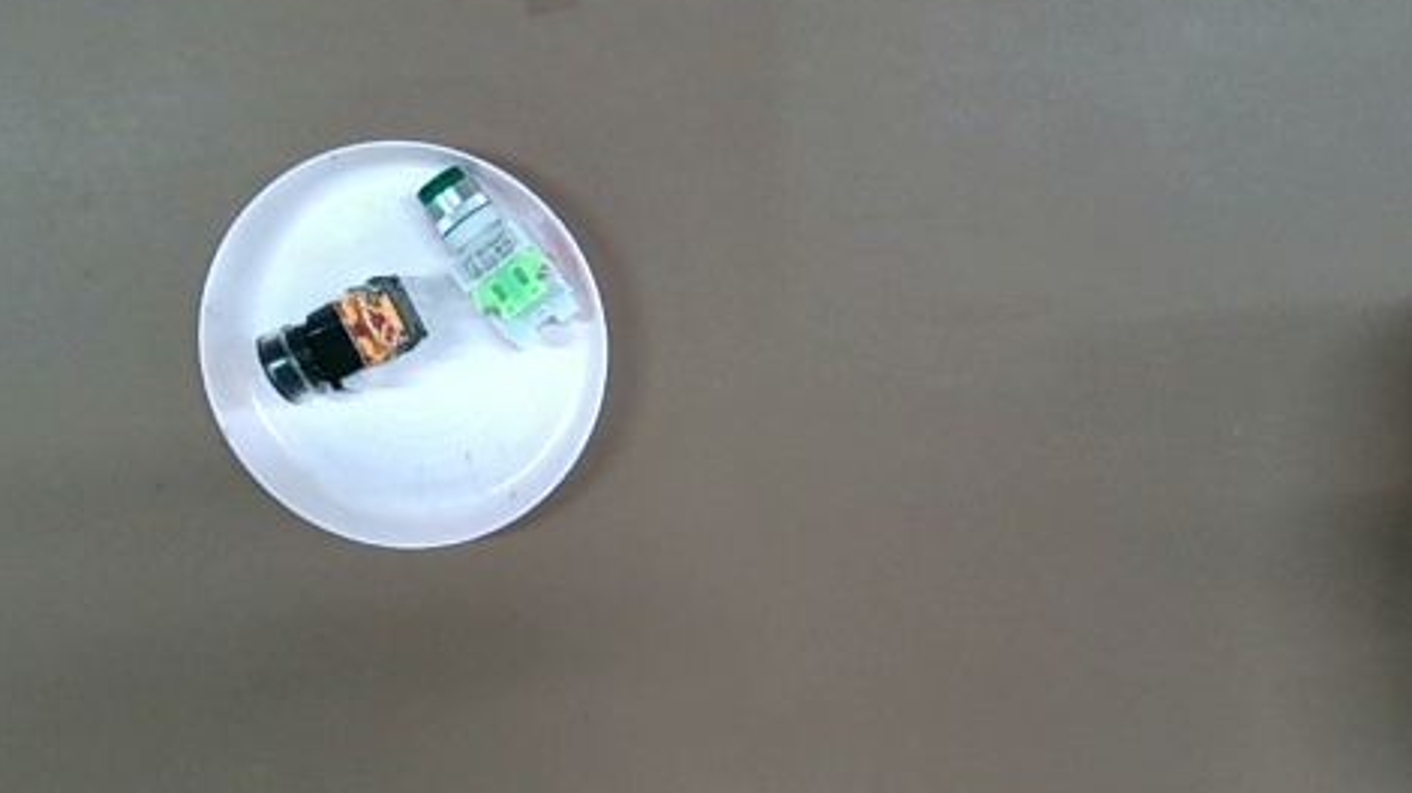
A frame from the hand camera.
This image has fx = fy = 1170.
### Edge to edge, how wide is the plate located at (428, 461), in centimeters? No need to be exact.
19

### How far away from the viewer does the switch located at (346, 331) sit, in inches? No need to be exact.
20

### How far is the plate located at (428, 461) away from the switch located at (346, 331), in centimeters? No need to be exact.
8

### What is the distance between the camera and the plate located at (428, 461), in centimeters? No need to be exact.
55

